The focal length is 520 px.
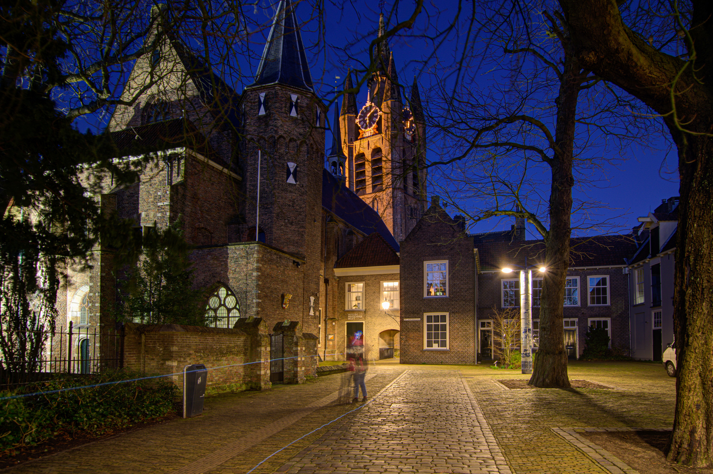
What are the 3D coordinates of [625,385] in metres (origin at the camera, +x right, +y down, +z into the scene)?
(7.91, 4.36, 15.34)

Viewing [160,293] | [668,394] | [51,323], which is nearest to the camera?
[51,323]

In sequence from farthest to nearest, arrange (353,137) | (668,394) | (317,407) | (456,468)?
(353,137) > (668,394) > (317,407) > (456,468)

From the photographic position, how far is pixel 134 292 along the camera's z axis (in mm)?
6090

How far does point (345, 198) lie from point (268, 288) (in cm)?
2016

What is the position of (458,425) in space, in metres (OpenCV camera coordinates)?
(1.68, 3.11, 8.59)

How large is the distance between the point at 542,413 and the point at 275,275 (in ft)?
47.0

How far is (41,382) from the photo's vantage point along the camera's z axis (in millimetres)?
7871

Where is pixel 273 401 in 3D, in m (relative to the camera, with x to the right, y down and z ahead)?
(-1.87, 3.71, 11.73)

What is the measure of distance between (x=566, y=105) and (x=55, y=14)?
40.3 feet

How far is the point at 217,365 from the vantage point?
41.7ft

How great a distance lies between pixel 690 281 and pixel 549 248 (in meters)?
8.02

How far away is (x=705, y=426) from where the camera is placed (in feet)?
19.1

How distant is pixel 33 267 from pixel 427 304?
22.6 metres

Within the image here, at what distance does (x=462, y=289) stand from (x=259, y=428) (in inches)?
802

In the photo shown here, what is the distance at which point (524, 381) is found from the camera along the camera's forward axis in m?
16.0

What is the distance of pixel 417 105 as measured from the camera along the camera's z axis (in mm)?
8281

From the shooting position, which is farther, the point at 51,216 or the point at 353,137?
the point at 353,137

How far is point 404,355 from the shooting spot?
91.9 feet

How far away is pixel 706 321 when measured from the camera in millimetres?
5879

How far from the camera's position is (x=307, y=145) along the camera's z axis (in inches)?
1011

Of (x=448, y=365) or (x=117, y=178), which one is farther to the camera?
(x=448, y=365)

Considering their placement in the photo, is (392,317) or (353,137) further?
(353,137)
